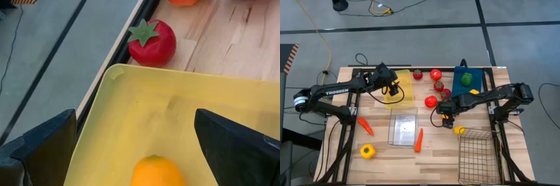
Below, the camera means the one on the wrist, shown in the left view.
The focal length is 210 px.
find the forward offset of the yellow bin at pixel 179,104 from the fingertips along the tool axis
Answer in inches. Approximately 6.2 in.
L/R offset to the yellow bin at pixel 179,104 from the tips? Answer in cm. From here, 7.3 cm to the right.
